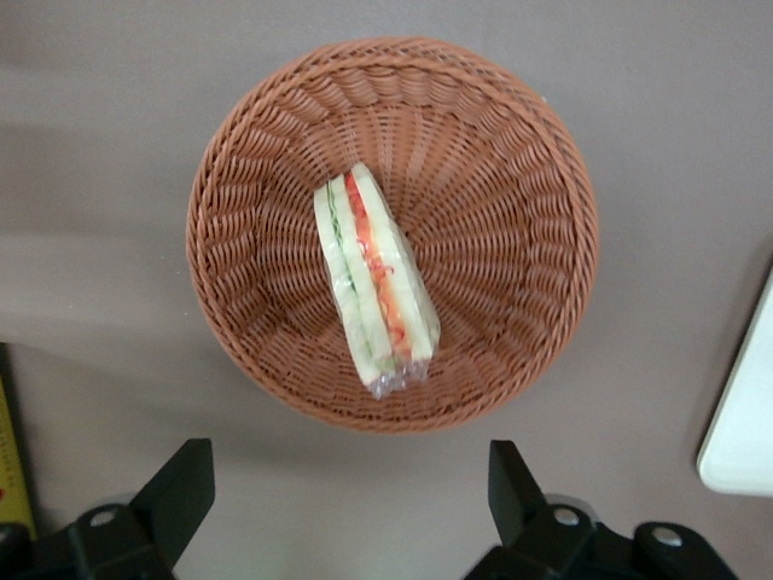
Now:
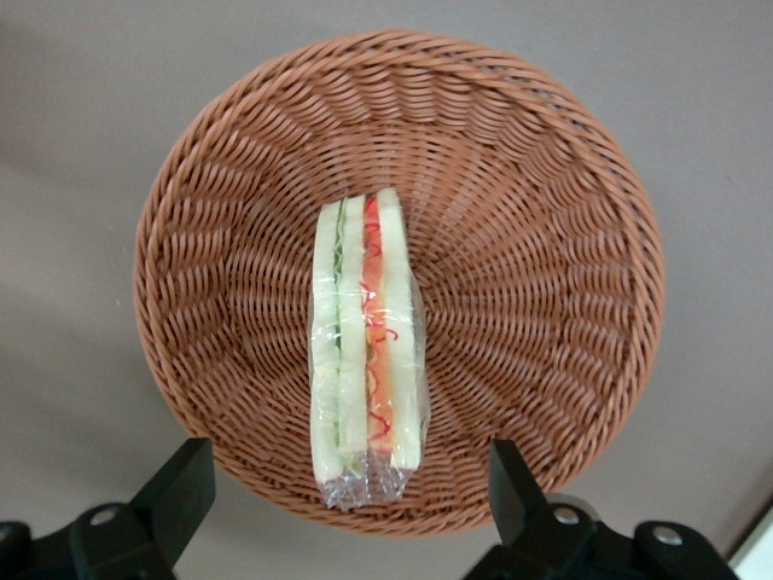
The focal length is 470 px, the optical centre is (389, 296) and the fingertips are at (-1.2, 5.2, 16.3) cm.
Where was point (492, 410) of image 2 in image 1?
[494, 312]
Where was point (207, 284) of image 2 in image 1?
[247, 278]
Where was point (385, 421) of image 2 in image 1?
[400, 329]
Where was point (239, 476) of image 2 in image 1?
[314, 414]
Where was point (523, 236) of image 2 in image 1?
[475, 169]
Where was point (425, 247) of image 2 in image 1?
[401, 199]
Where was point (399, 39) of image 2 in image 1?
[332, 51]
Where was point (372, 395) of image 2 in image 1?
[387, 315]
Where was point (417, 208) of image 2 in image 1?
[386, 171]
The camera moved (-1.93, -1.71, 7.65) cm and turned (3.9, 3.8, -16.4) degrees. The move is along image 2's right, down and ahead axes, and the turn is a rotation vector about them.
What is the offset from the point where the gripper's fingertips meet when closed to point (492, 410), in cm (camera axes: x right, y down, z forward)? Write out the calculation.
In image 1: (494, 312)
Lens distortion: small
Without the rotation = (494, 312) rotated by (-3.9, -3.8, 16.4) degrees = (449, 368)
Parallax in x = 449 - 492 = -43 px
Pixels from centre = 449 - 389 = 60 px
Depth = (focal length * move right - pixels from centre * move ahead) / parallax = (470 * (-1.93) - 60 * 7.65) / (-43) = (-907.1 - 459) / (-43) = -1366.1 / (-43) = 31.8 cm
Right of the camera = (x - centre x) * depth / focal length = (492 - 389) * 31.8 / 470 = 7.0 cm
Down from the camera = (y - centre y) * depth / focal length = (410 - 296) * 31.8 / 470 = 7.7 cm
Offset = (right, down, depth) - fingertips = (7.0, 7.7, 31.8) - (-1.2, 5.2, 16.3) = (8.2, 2.5, 15.5) cm
Between the fingers? no
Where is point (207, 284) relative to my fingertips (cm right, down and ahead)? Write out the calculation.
In image 1: (247, 278)
Lens distortion: small
Without the rotation = (247, 278) rotated by (-3.9, -3.8, 16.4) degrees = (220, 265)
Parallax in y = 265 - 284 = -19 px
Pixels from centre = 265 - 296 = -31 px
Depth = (focal length * move down - pixels from centre * move ahead) / parallax = (470 * (-1.71) - (-31) * 7.65) / (-19) = (-803.7 - (-237.15)) / (-19) = -566.55 / (-19) = 29.8 cm
Right of the camera = (x - centre x) * depth / focal length = (207 - 389) * 29.8 / 470 = -11.5 cm
Down from the camera = (y - centre y) * depth / focal length = (284 - 296) * 29.8 / 470 = -0.8 cm
Offset = (right, down, depth) - fingertips = (-11.5, -0.8, 29.8) - (-1.2, 5.2, 16.3) = (-10.3, -6.0, 13.5) cm
Between the fingers? no
